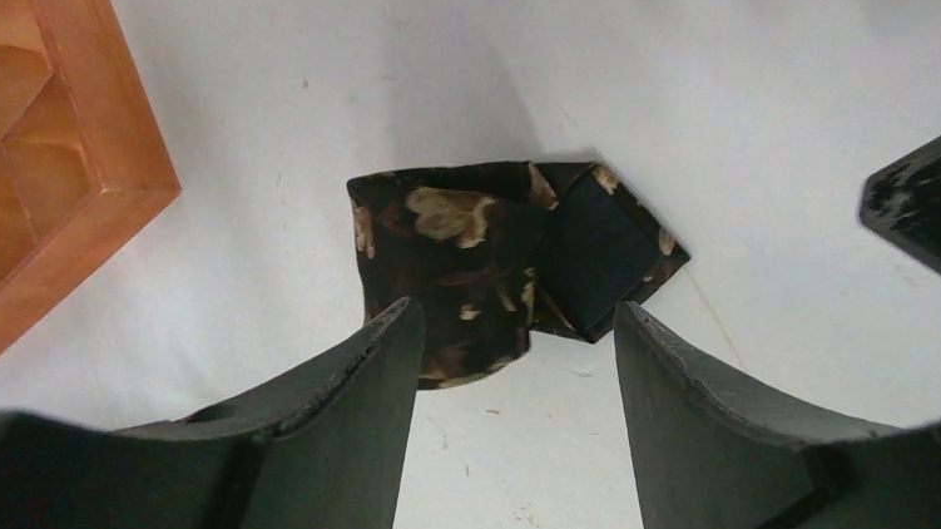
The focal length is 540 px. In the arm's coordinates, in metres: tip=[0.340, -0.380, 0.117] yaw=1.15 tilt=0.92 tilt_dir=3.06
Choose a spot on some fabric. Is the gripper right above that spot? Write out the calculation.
Fabric: pixel (520, 243)
Where the gripper would land: (600, 282)
Error right in the picture: about -0.021 m
Error up in the picture: about 0.018 m
Picture right, in the arm's axes = (cos(yaw), sin(yaw)) = (cos(1.15), sin(1.15)) = (0.408, 0.913)
Picture up, in the arm's axes = (-sin(yaw), cos(yaw)) = (-0.913, 0.408)
Move = error right * picture right + error up * picture up = -0.021 * (0.408, 0.913) + 0.018 * (-0.913, 0.408) = (-0.025, -0.012) m
New position = tip + move = (0.340, -0.380) + (-0.025, -0.012) = (0.315, -0.392) m
Distance to move = sqrt((-0.025)^2 + (-0.012)^2) = 0.028 m
Lined up (within 0.02 m)? 0.028 >= 0.02, so no
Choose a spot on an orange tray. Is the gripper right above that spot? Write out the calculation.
Orange tray: pixel (48, 93)
Where the gripper would land: (600, 282)
Error right in the picture: about -0.358 m
Error up in the picture: about 0.112 m
Picture right, in the arm's axes = (cos(yaw), sin(yaw)) = (cos(1.15), sin(1.15)) = (0.408, 0.913)
Picture up, in the arm's axes = (-sin(yaw), cos(yaw)) = (-0.913, 0.408)
Move = error right * picture right + error up * picture up = -0.358 * (0.408, 0.913) + 0.112 * (-0.913, 0.408) = (-0.248, -0.281) m
New position = tip + move = (0.340, -0.380) + (-0.248, -0.281) = (0.092, -0.661) m
Distance to move = sqrt((-0.248)^2 + (-0.281)^2) = 0.375 m
Lined up (within 0.02 m)? 0.375 >= 0.02, so no
